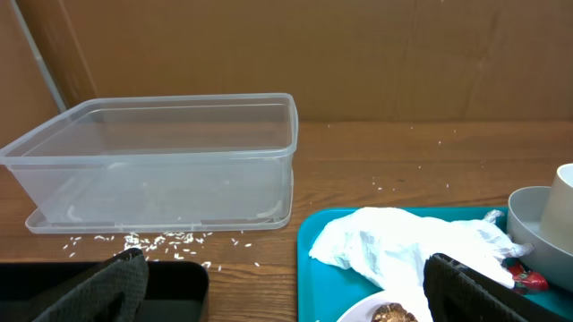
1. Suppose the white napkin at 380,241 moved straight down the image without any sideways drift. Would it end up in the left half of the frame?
no
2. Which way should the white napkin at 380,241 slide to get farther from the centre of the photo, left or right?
right
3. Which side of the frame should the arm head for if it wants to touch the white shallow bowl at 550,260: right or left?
right
